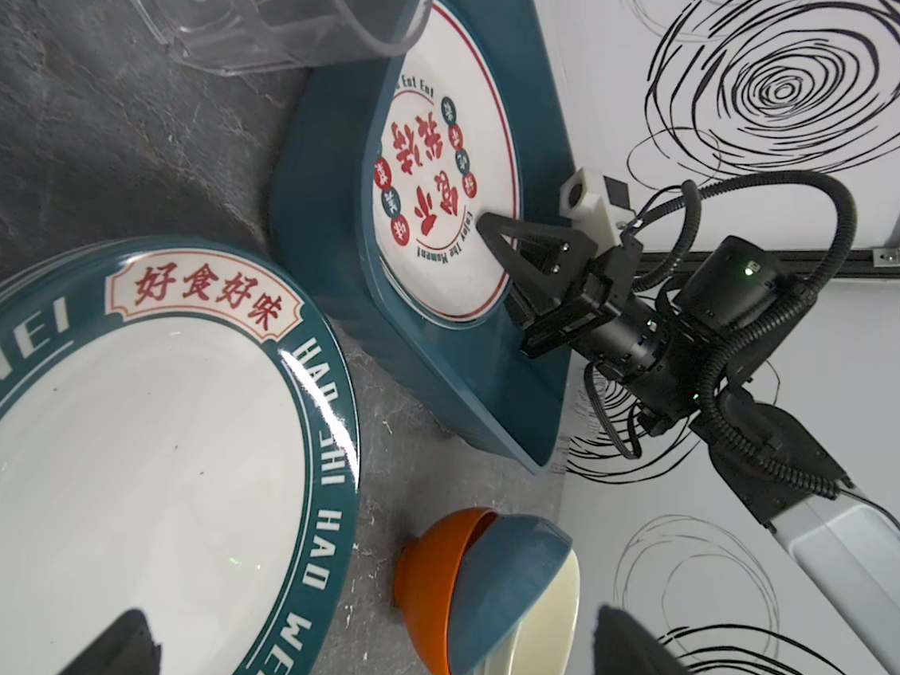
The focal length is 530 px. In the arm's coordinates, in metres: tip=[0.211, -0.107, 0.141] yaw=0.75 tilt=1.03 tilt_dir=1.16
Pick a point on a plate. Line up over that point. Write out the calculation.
Plate: pixel (108, 456)
Spot straight below the gripper: (19, 480)
Gap right in the picture ≈ 0.029 m
Gap up in the picture ≈ -0.001 m
Picture right, in the arm's axes = (cos(yaw), sin(yaw)) = (cos(0.75), sin(0.75)) = (0.732, 0.682)
Picture up, in the arm's axes = (-sin(yaw), cos(yaw)) = (-0.682, 0.732)
Move = gap right × picture right + gap up × picture up = 0.029 × (0.732, 0.682) + (-0.001) × (-0.682, 0.732) = (0.022, 0.019) m
Target = tip + move = (0.211, -0.107) + (0.022, 0.019) = (0.233, -0.088) m
Distance to move = √(0.022² + 0.019²) = 0.029 m
Lined up already (within 0.02 m)? 0.029 ≥ 0.02, so no
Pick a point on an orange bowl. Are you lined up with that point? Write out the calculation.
Orange bowl: pixel (432, 555)
Spot straight below the gripper: (19, 480)
Gap right in the picture ≈ 0.231 m
Gap up in the picture ≈ -0.121 m
Picture right, in the arm's axes = (cos(yaw), sin(yaw)) = (cos(0.75), sin(0.75)) = (0.732, 0.682)
Picture up, in the arm's axes = (-sin(yaw), cos(yaw)) = (-0.682, 0.732)
Move = gap right × picture right + gap up × picture up = 0.231 × (0.732, 0.682) + (-0.121) × (-0.682, 0.732) = (0.252, 0.069) m
Target = tip + move = (0.211, -0.107) + (0.252, 0.069) = (0.463, -0.038) m
Distance to move = √(0.252² + 0.069²) = 0.261 m
Lined up (within 0.02 m)? 0.261 ≥ 0.02, so no
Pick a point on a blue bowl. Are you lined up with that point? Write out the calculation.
Blue bowl: pixel (512, 563)
Spot straight below the gripper: (19, 480)
Gap right in the picture ≈ 0.230 m
Gap up in the picture ≈ -0.109 m
Picture right, in the arm's axes = (cos(yaw), sin(yaw)) = (cos(0.75), sin(0.75)) = (0.732, 0.682)
Picture up, in the arm's axes = (-sin(yaw), cos(yaw)) = (-0.682, 0.732)
Move = gap right × picture right + gap up × picture up = 0.230 × (0.732, 0.682) + (-0.109) × (-0.682, 0.732) = (0.243, 0.077) m
Target = tip + move = (0.211, -0.107) + (0.243, 0.077) = (0.454, -0.030) m
Distance to move = √(0.243² + 0.077²) = 0.255 m
Lined up (within 0.02 m)? 0.255 ≥ 0.02, so no
